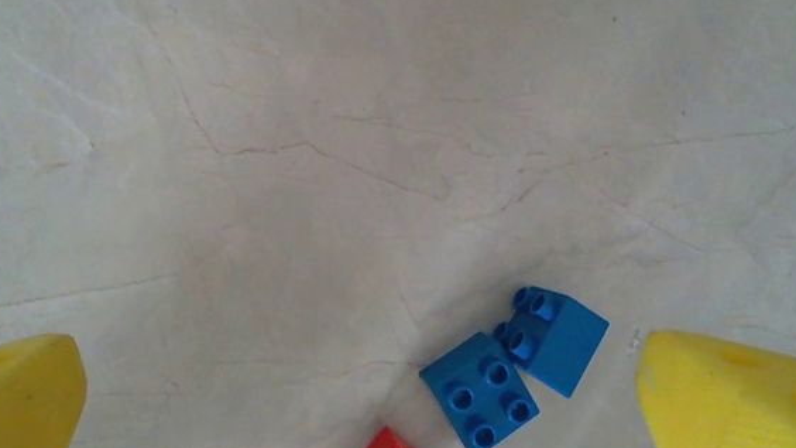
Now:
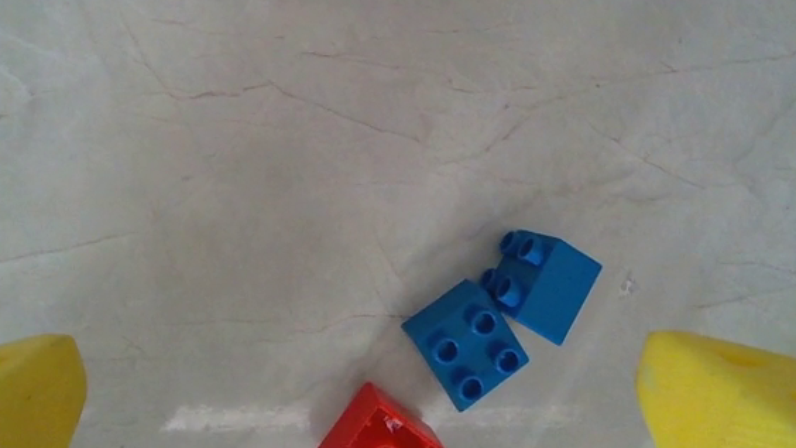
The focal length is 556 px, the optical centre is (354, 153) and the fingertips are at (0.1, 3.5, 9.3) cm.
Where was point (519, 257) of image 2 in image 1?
[531, 312]
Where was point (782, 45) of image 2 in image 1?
[780, 121]
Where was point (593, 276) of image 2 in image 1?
[601, 333]
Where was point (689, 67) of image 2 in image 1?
[692, 138]
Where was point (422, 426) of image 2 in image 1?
out of view
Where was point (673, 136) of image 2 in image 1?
[678, 202]
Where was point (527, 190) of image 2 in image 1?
[539, 248]
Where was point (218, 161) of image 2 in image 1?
[255, 212]
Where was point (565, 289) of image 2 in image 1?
[574, 344]
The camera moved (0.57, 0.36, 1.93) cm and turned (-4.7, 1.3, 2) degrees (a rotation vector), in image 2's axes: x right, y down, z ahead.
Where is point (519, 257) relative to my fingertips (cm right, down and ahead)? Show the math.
Same point in image 1: (531, 312)
Lens distortion: small
With the camera's turn undone = (531, 312) rotated by (4.7, -1.3, -2) degrees = (518, 257)
Shift in x = 518 - 519 = -1 px, too small to triangulate
Depth ≈ 19.4 cm
Right of the camera = (x - centre x) · depth / focal length = (519 - 354) · 19.4 / 556 = 5.8 cm
Down from the camera = (y - centre y) · depth / focal length = (257 - 153) · 19.4 / 556 = 3.6 cm
Offset = (right, down, depth) - fingertips = (5.8, 3.6, 19.4) - (0.1, 3.5, 9.3) = (5.7, 0.1, 10.1) cm
Between the fingers? no
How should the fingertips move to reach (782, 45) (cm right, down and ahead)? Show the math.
Same point in image 1: (780, 121)
Lens distortion: small
With the camera's turn undone = (780, 121) rotated by (4.7, -1.3, -2) degrees = (762, 61)
Shift in x = 762 - 782 = -20 px
Pixels from centre = 762 - 354 = 408 px
Depth = (focal length · move right - pixels from centre · move ahead) / shift = (556 · 0.57 - 408 · 1.93) / (-20) = (316.92 - 787.44) / (-20) = -470.52 / (-20) = 23.5 cm
Right of the camera ≈ 18.4 cm
Down from the camera ≈ -4.6 cm
Offset = (right, down, depth) - fingertips = (18.4, -4.6, 23.5) - (0.1, 3.5, 9.3) = (18.3, -8.1, 14.2) cm
Between the fingers? no
